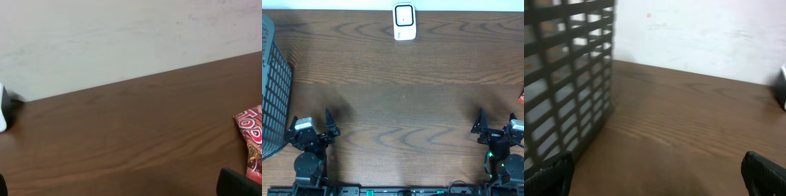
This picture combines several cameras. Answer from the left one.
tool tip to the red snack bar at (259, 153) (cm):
27.0
